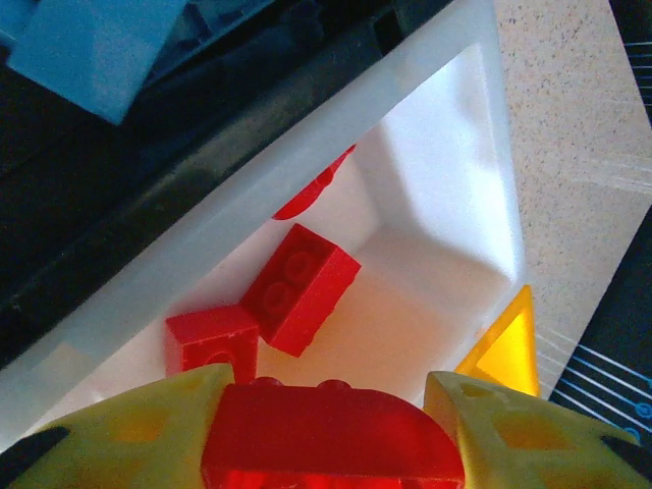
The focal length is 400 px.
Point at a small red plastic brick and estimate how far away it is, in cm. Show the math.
Position in the image: (309, 272)
Edge pixels: (264, 338), (330, 242)
Size in the image = sqrt((330 - 264)^2 + (338 - 242)^2) = 116 px
Real size: about 4.5 cm
Distance from the camera = focal length * real size / size in the image = 400 * 4.5 / 116 = 15.5 cm
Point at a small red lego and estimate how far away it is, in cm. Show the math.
Position in the image: (277, 435)
Edge pixels: (209, 433), (444, 433)
Size in the image = 444 - 209 = 235 px
Real size: about 4.4 cm
Distance from the camera = focal length * real size / size in the image = 400 * 4.4 / 235 = 7.5 cm
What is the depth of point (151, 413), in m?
0.069
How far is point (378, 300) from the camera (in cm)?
18.0
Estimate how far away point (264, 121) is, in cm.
7.4
